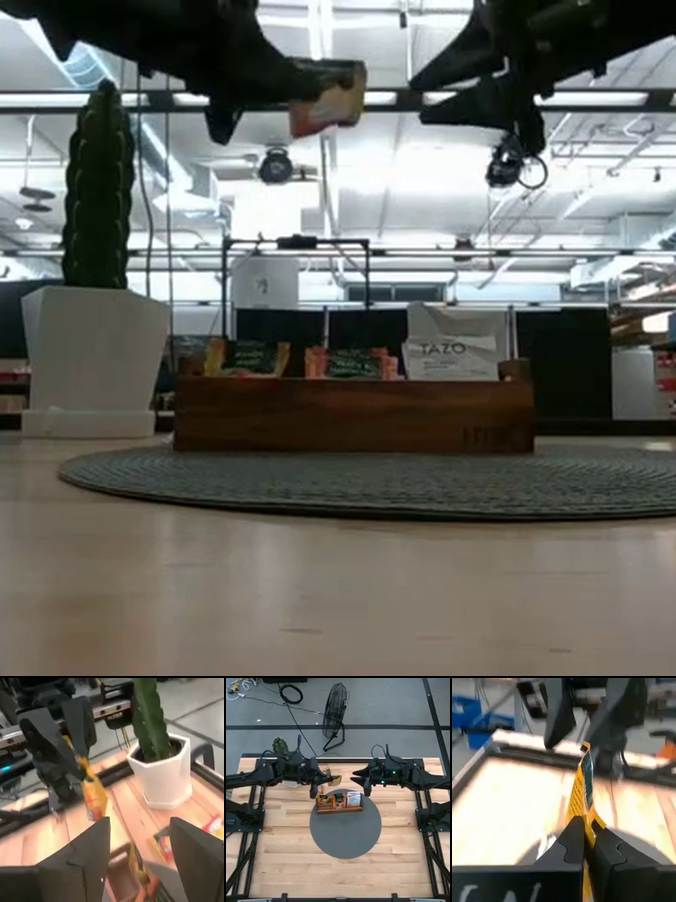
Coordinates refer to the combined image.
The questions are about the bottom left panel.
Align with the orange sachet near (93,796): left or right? Easy: left.
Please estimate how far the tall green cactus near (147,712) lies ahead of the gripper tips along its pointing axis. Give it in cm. About 31.5 centimetres, forward only.
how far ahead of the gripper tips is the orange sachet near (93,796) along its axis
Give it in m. Approximately 0.046 metres.
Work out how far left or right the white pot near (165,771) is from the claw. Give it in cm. Probably 7.7 centimetres right.
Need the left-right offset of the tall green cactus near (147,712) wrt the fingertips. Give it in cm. Approximately 3.6 centimetres right.
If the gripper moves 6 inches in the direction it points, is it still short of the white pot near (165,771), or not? Yes.
